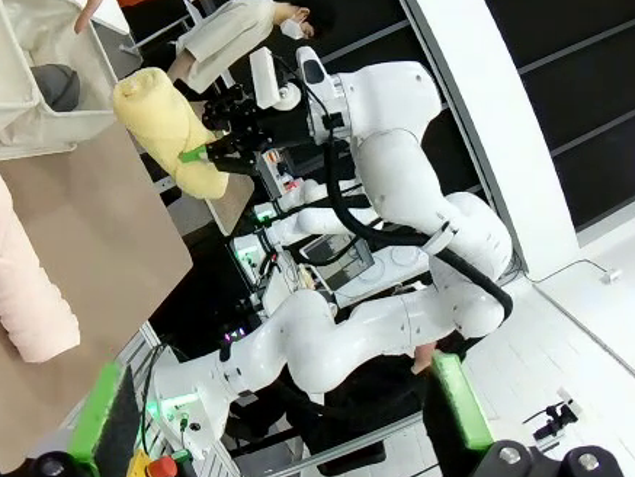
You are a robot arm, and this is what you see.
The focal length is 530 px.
Input: in the picture how much farther away the point at [577, 23] is than the point at [25, 220]
Output: approx. 3.13 m
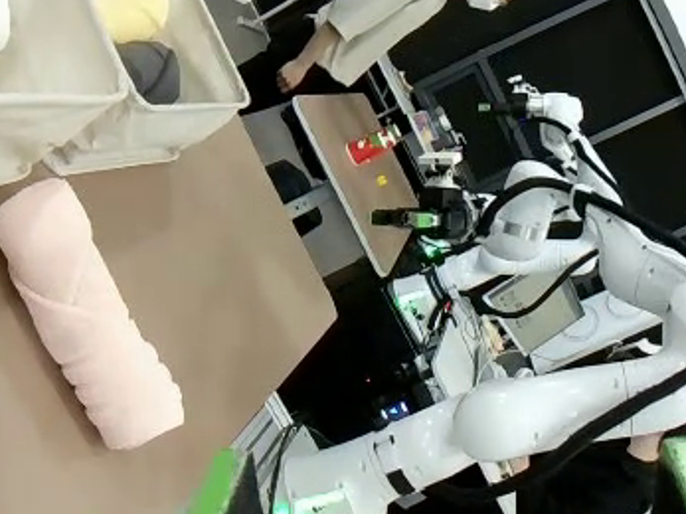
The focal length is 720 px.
Input: in the picture how much farther away the point at [382, 372] is than the point at [6, 38]
Output: approx. 1.57 m
